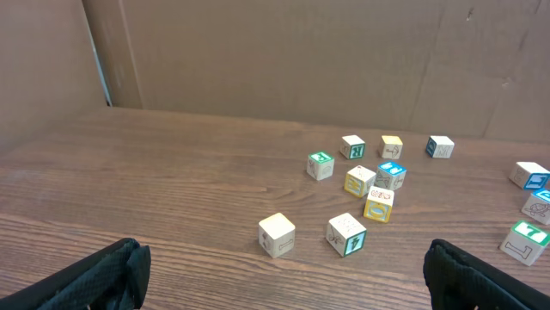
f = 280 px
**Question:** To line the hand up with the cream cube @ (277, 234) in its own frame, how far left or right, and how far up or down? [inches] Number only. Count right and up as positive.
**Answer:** 0.1, -5.0

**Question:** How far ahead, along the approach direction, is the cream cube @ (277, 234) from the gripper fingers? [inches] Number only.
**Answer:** 6.0

